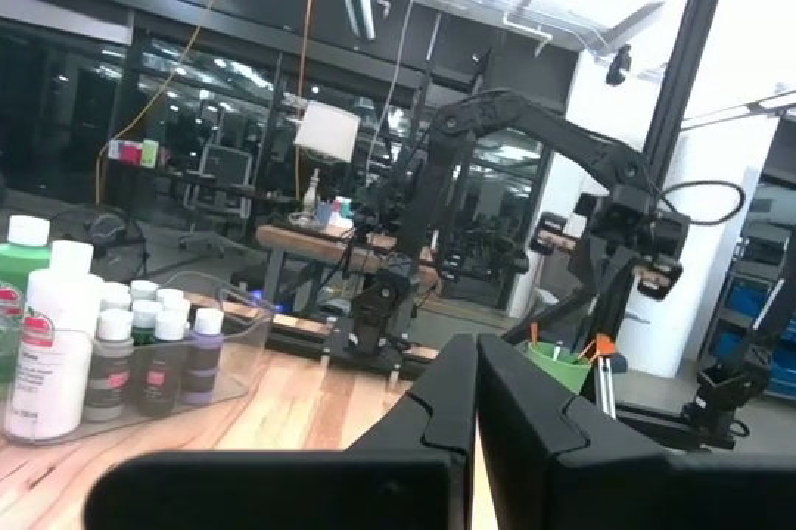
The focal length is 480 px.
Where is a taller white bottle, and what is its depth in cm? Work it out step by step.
Pixel: (64, 289)
Endpoints: (40, 439), (72, 241)
Size in the image = sqrt((72 - 40)^2 + (439 - 241)^2) = 201 px
Physical size: about 16.5 cm
Depth = focal length * physical size / size in the image = 480 * 16.5 / 201 = 39.4 cm
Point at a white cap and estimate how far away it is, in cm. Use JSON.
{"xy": [28, 228], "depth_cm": 41.7}
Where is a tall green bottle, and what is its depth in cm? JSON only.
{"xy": [18, 256], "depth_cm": 41.0}
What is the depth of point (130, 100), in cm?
376.8
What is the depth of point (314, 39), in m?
3.786
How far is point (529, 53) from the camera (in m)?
4.067
